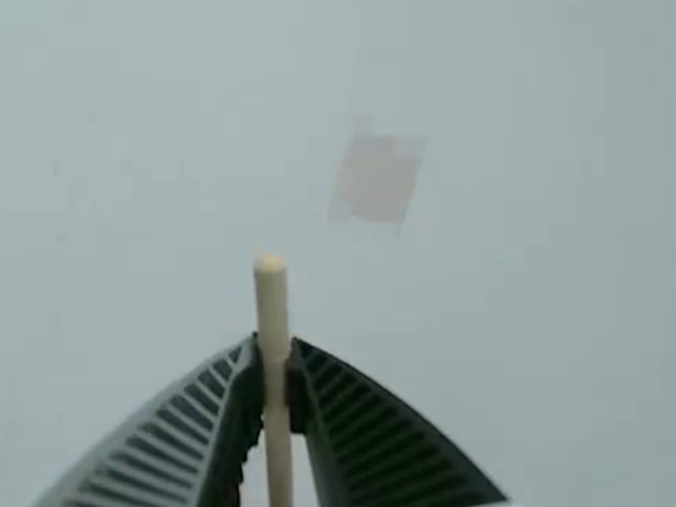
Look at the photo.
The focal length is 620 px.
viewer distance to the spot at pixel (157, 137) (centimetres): 34.4
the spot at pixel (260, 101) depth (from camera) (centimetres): 34.7
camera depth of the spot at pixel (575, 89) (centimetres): 37.6
